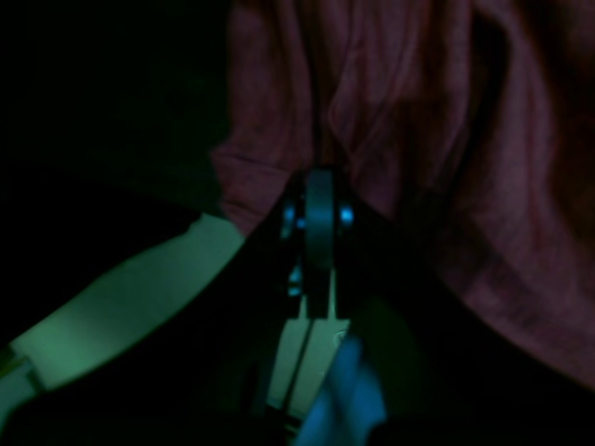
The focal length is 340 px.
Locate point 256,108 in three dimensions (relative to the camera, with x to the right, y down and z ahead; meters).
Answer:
(-0.016, -0.046, 0.140)

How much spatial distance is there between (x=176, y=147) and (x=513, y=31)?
6.19 inches

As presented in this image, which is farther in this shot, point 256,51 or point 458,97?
point 256,51

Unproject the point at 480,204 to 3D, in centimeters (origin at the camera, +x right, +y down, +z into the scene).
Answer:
(5.8, -0.6, 10.4)

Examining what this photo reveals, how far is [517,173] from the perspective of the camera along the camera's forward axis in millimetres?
100

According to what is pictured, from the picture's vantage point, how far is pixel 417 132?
0.113m

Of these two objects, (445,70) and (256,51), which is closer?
(445,70)

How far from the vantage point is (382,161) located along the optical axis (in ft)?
0.401

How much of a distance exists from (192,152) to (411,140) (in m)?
0.116

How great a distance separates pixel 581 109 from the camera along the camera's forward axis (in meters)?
0.092

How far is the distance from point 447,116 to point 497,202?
0.032 meters

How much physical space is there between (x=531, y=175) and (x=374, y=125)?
53 mm

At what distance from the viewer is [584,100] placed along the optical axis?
0.091 m

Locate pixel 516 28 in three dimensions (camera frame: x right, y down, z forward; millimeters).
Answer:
(61, -54, 89)

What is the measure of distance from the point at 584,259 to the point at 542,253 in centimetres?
1.3

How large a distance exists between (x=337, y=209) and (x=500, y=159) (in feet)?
0.179

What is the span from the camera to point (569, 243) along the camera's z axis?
102 millimetres

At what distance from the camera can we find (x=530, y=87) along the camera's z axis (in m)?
0.093

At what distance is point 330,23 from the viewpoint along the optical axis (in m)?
0.112

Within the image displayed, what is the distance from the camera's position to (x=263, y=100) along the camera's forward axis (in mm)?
138
